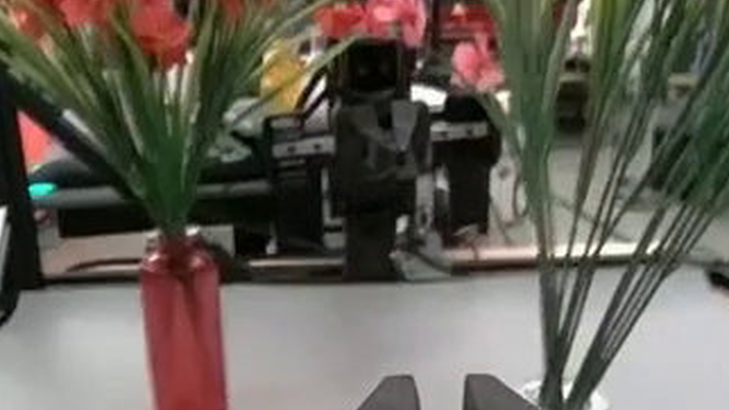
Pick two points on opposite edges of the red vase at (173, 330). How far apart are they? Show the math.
Real size ≈ 4.9 cm
Edge pixels: (146, 332), (221, 327)
Apparent size = sqrt((221 - 146)^2 + (332 - 327)^2) = 75 px
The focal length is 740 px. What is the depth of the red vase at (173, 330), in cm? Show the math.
Depth = focal length * real size / apparent size = 740 * 4.9 / 75 = 48.3 cm
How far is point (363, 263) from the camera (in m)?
0.77
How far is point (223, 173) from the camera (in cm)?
104.7
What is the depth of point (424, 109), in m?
0.55
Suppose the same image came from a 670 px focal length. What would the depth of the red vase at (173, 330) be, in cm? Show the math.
Depth = focal length * real size / apparent size = 670 * 4.9 / 75 = 43.8 cm
